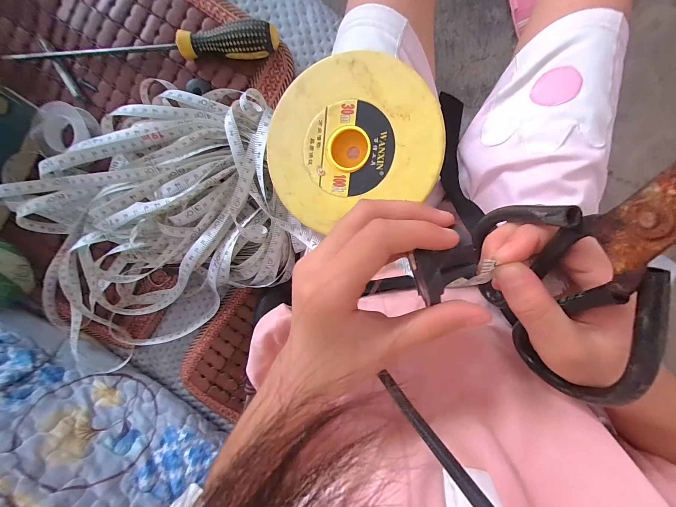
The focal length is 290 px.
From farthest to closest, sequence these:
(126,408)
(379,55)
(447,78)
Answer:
1. (447,78)
2. (126,408)
3. (379,55)

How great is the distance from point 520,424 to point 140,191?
36.3 centimetres

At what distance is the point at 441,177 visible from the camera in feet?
0.95

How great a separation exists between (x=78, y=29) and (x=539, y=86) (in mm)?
473

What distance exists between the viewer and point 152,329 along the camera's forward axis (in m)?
0.40

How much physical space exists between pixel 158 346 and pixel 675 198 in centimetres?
49.2

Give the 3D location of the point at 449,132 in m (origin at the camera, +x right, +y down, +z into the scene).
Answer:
(0.130, -0.141, 0.339)

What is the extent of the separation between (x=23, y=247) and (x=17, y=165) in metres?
0.10

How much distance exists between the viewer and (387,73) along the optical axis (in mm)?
231

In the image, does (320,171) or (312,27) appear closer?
(320,171)

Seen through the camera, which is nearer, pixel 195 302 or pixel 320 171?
pixel 320 171

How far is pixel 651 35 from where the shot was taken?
72.5 cm

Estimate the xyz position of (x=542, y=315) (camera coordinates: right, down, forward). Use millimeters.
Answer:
(91, 28, 129)

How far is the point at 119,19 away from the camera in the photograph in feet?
1.01

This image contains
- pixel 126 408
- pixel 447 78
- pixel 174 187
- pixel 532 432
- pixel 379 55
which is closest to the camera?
pixel 532 432

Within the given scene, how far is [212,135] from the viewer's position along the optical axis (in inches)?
12.01

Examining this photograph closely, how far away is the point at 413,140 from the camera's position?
23.4cm

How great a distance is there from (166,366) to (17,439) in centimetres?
14.9

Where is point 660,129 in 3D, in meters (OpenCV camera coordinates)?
(0.846, -0.325, 0.765)

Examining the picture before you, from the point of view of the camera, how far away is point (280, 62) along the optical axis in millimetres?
319

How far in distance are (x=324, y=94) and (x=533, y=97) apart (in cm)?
19.3

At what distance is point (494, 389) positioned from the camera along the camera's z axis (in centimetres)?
17.4

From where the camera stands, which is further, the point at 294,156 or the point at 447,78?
the point at 447,78
